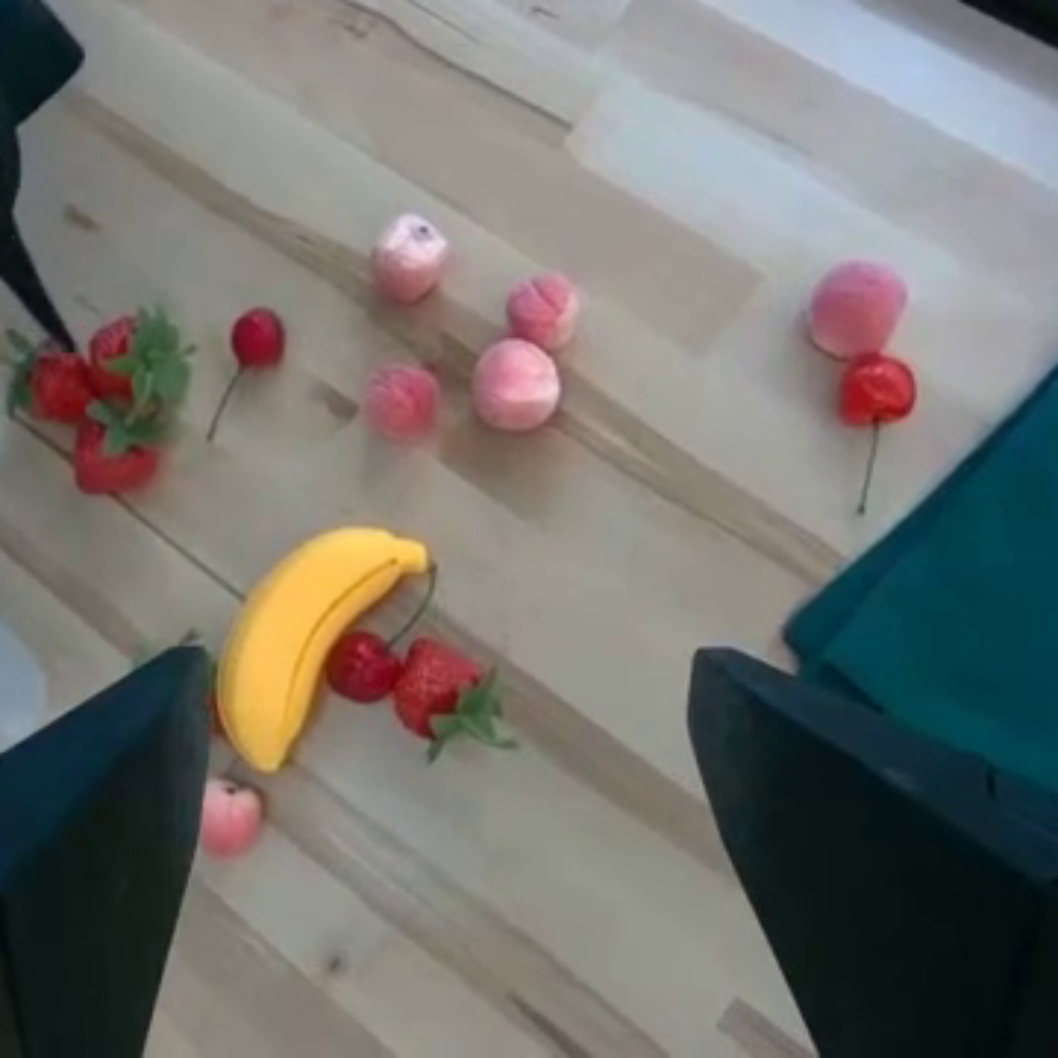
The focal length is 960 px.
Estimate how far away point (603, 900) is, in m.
0.325
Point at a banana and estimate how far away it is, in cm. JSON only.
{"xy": [348, 562], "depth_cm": 33.4}
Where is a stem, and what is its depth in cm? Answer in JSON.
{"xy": [412, 618], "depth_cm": 35.5}
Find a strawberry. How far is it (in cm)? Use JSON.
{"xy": [362, 662], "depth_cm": 33.3}
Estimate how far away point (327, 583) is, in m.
0.332
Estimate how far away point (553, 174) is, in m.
0.385
